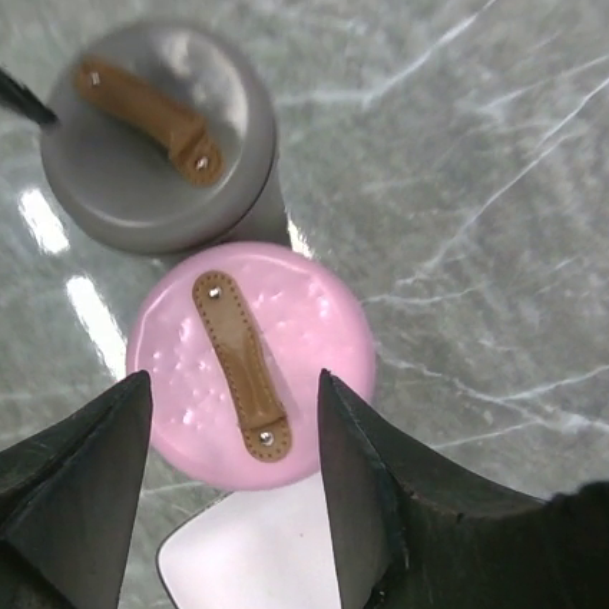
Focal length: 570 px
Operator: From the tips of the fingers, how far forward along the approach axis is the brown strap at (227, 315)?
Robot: about 0.069 meters
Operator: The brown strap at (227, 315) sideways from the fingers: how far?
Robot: left 0.005 meters
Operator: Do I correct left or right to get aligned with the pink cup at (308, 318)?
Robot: right
